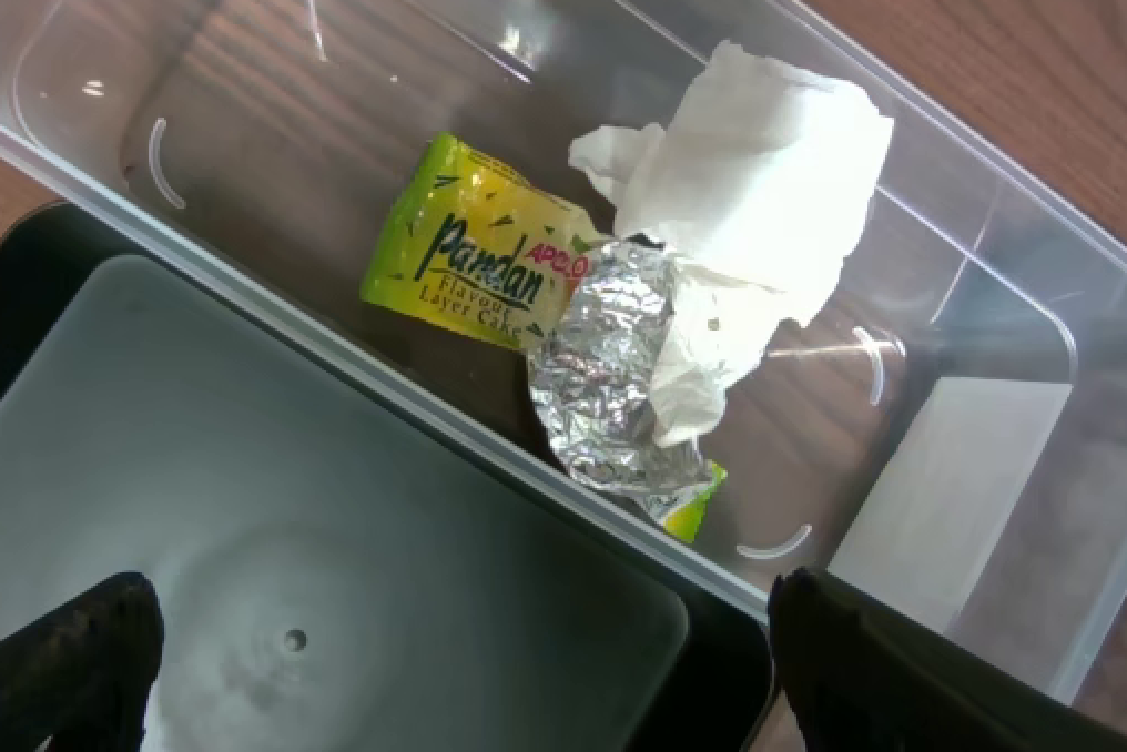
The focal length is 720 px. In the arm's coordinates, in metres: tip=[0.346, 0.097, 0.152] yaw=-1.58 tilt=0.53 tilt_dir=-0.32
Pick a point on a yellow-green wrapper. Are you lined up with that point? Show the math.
Yellow-green wrapper: pixel (480, 262)
Going straight down, the gripper lands at: (387, 471)
Error right in the image ≈ 0.026 m
Error up in the image ≈ 0.068 m
Image right, in the arm's axes = (cos(yaw), sin(yaw)) = (cos(-1.58), sin(-1.58)) = (-0.009, -1.000)
Image up, in the arm's axes = (-sin(yaw), cos(yaw)) = (1.000, -0.009)
Move = error right × image right + error up × image up = 0.026 × (-0.009, -1.000) + 0.068 × (1.000, -0.009) = (0.068, -0.027) m
New position = tip + move = (0.346, 0.097) + (0.068, -0.027) = (0.414, 0.070) m
Distance to move = √(0.068² + (-0.027)²) = 0.073 m
Lined up (within 0.02 m)? 0.073 ≥ 0.02, so no
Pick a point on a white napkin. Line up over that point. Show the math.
White napkin: pixel (742, 185)
Going straight down, the gripper lands at: (387, 471)
Error right in the image ≈ 0.092 m
Error up in the image ≈ 0.086 m
Image right, in the arm's axes = (cos(yaw), sin(yaw)) = (cos(-1.58), sin(-1.58)) = (-0.009, -1.000)
Image up, in the arm's axes = (-sin(yaw), cos(yaw)) = (1.000, -0.009)
Move = error right × image right + error up × image up = 0.092 × (-0.009, -1.000) + 0.086 × (1.000, -0.009) = (0.085, -0.093) m
New position = tip + move = (0.346, 0.097) + (0.085, -0.093) = (0.431, 0.004) m
Distance to move = √(0.085² + (-0.093)²) = 0.126 m
Already lined up (within 0.02 m)? 0.126 ≥ 0.02, so no
